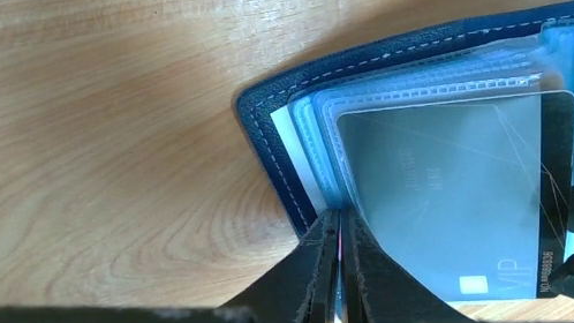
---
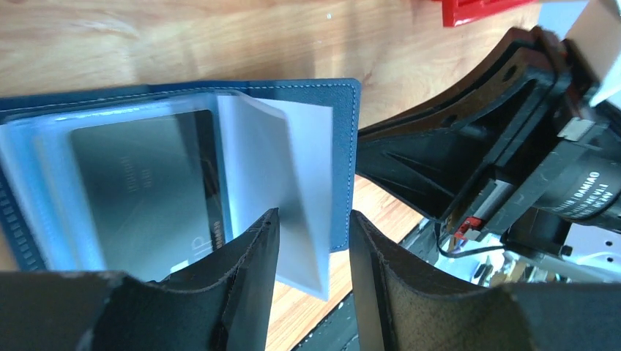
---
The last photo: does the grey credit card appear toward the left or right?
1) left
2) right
1
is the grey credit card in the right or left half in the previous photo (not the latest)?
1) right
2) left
1
